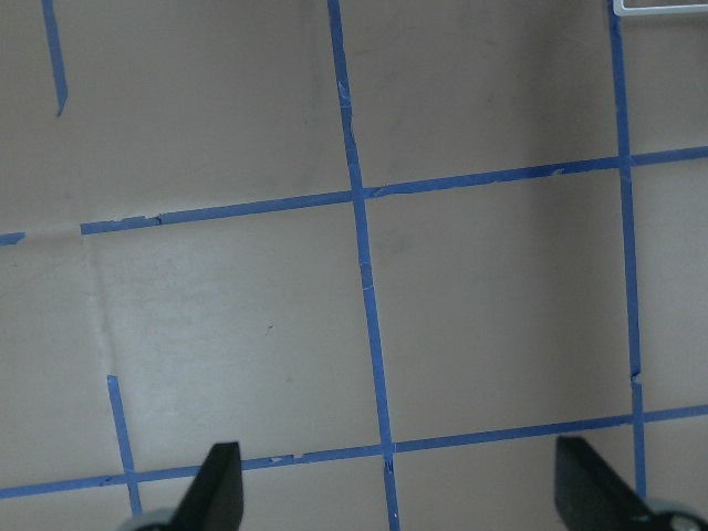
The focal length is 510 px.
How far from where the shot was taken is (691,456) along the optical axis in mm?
483

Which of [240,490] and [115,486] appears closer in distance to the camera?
[240,490]

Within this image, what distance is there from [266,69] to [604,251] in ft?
1.111

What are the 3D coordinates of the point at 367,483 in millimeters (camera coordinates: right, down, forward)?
(7, 210, 484)

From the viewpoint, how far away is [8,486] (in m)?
0.483

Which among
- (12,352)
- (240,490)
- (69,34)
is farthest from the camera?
(12,352)

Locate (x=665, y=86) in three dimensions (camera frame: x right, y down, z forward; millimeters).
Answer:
(264, -152, 441)

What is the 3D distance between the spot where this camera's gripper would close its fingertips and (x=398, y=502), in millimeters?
370

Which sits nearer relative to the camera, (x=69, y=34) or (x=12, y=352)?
(x=69, y=34)

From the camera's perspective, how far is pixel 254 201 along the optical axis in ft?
1.482

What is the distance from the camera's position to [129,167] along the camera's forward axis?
17.61 inches

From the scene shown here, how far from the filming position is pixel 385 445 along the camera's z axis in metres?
0.480

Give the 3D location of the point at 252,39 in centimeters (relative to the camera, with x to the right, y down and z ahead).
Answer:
(-9.2, -19.0, 43.5)

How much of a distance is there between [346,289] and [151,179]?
0.197m

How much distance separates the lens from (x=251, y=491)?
0.485 metres

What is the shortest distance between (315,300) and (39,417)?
0.282m

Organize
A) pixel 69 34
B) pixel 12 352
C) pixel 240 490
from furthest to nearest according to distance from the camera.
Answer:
pixel 12 352 > pixel 69 34 > pixel 240 490

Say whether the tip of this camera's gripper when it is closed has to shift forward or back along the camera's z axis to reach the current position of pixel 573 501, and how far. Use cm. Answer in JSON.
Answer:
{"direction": "back", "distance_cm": 2.7}

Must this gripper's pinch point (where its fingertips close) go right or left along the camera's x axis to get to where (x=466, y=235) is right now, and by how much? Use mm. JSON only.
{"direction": "right", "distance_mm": 84}

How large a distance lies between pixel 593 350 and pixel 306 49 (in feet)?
1.217

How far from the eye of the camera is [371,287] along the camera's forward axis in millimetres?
462

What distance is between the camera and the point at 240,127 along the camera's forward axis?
17.47 inches

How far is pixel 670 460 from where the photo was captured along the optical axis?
48.3cm

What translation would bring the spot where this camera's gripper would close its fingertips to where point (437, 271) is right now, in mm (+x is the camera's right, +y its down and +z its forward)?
(58, -52, 301)

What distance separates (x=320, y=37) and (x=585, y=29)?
227 millimetres

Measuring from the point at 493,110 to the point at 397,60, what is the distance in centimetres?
9.3
